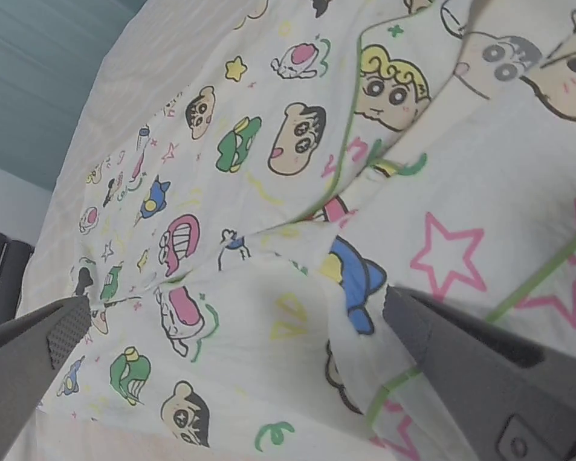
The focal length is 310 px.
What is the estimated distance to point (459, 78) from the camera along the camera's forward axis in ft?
0.41

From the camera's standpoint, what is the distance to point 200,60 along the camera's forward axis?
329 mm

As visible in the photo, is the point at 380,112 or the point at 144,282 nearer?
the point at 380,112

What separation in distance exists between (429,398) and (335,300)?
0.165ft

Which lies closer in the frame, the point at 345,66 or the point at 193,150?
the point at 345,66

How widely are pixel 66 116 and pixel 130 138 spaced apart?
5.437ft

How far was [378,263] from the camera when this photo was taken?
4.75 inches

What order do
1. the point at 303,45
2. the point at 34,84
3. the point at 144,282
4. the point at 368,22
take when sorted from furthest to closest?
the point at 34,84 → the point at 144,282 → the point at 303,45 → the point at 368,22

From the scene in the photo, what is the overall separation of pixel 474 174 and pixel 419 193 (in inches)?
0.80

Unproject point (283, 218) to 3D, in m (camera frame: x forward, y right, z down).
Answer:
(0.160, -0.002, -0.006)

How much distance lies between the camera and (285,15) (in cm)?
21.9

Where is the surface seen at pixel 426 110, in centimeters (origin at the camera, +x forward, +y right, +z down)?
(12.9, 6.3, -4.9)

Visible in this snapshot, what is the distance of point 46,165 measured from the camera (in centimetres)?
173.8

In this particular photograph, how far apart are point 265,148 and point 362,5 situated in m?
0.11

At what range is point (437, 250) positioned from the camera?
0.10 m

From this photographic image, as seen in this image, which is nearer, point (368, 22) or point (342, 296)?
point (342, 296)

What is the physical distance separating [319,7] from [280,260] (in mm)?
190

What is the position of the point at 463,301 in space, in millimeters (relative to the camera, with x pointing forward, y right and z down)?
(95, 54, 23)

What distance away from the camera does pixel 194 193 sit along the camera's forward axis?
0.24 meters

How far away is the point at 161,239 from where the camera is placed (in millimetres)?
245

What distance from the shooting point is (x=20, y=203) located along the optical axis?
169.1cm

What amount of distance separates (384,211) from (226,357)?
10.2 cm

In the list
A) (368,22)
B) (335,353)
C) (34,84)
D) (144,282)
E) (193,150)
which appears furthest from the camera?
(34,84)
